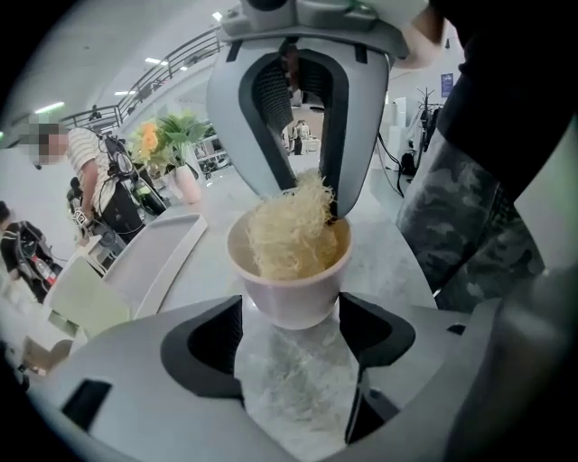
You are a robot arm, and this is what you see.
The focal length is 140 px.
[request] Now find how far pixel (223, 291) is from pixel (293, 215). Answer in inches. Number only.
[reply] 5.6
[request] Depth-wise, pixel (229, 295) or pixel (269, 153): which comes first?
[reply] pixel (269, 153)
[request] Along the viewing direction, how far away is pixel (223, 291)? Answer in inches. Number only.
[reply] 5.8
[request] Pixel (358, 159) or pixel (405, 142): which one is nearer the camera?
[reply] pixel (358, 159)
